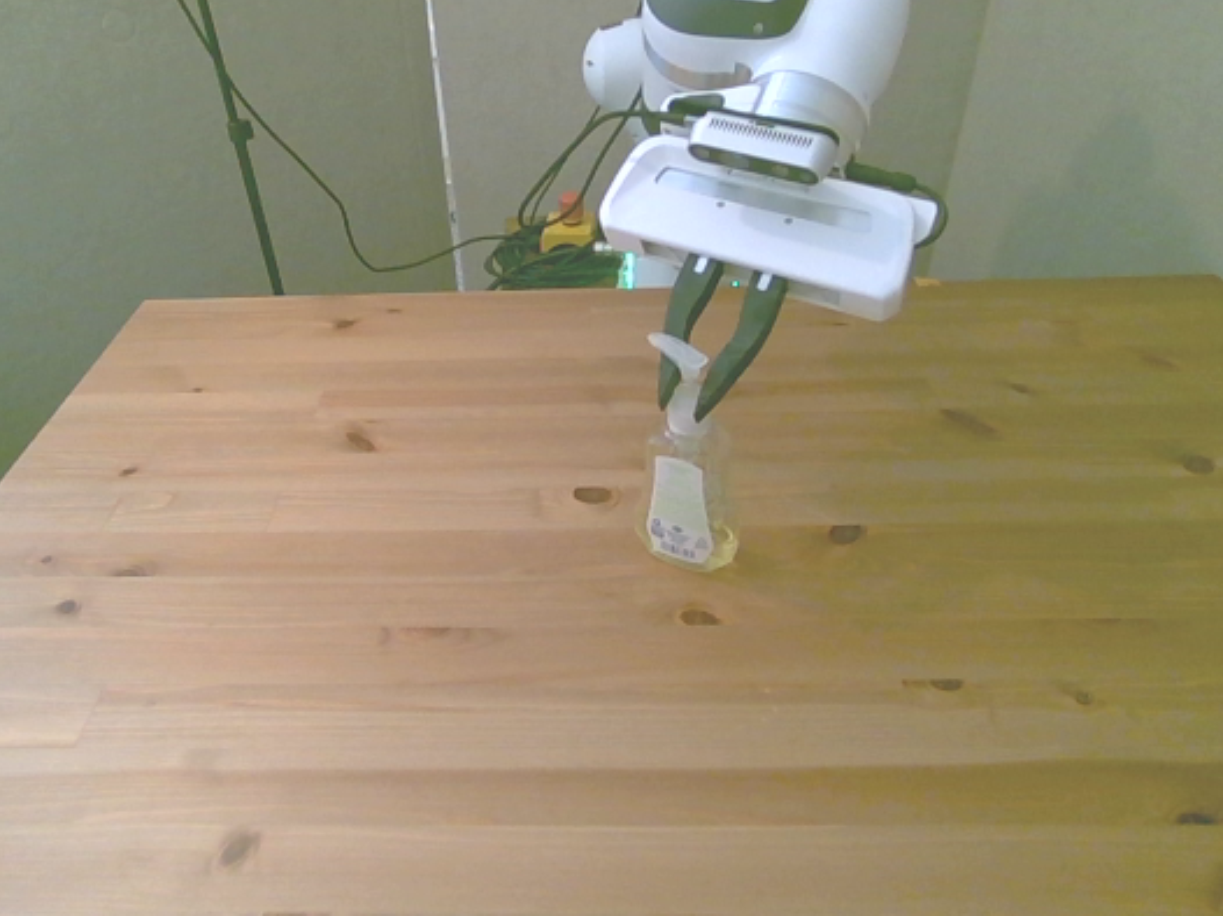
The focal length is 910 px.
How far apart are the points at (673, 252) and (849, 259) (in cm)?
11.9
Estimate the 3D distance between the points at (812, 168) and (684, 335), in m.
0.135
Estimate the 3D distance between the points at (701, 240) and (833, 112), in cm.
11.3
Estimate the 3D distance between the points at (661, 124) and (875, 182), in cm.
14.3
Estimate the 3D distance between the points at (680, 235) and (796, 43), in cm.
14.7
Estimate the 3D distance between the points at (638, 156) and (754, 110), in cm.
8.1
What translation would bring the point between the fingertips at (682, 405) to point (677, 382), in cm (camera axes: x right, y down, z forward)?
-0.2, -1.4, 0.4
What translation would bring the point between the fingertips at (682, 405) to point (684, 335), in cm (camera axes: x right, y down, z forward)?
0.2, -4.3, 0.6
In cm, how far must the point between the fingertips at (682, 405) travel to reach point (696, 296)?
7.0
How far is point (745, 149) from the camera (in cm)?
59.2
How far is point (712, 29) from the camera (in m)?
0.593
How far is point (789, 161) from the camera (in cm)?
57.1
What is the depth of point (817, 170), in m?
0.578
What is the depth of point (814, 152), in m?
0.564
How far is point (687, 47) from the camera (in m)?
0.608
